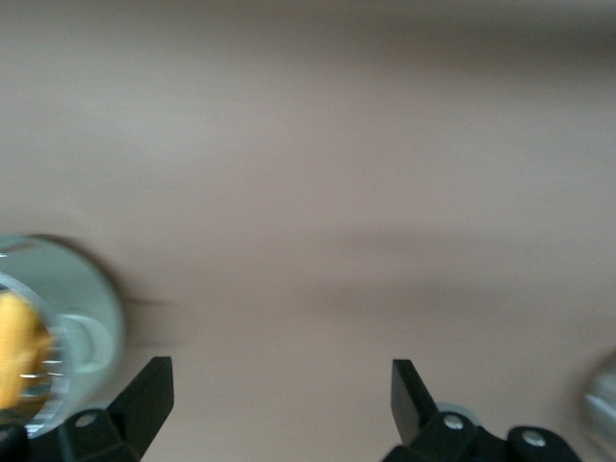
Q1. In this wrist-cam shot, is the pot near <82, 308> right of the fingers?
A1. no

Q2. How far ahead, along the approach direction, is the pot near <82, 308> from the gripper fingers?
A2. 287 millimetres from the fingertips.

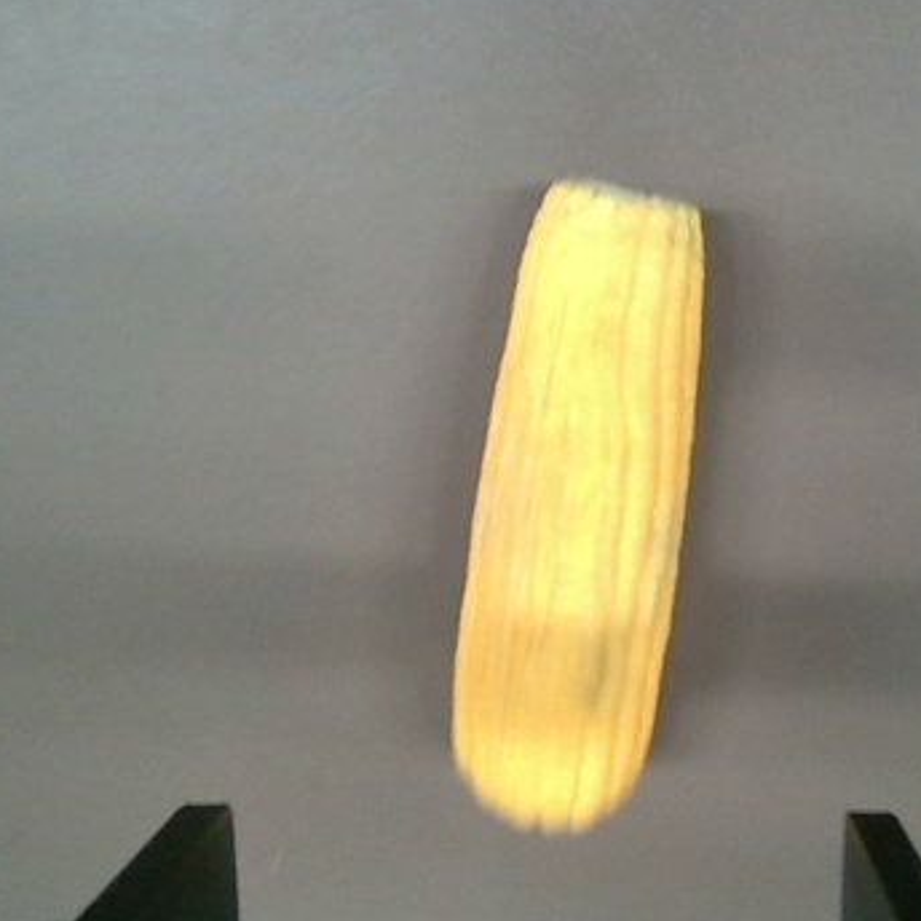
Q3. How far ahead, along the approach direction, is the corn near <584, 536> from the gripper fingers?
A3. 69 millimetres from the fingertips.

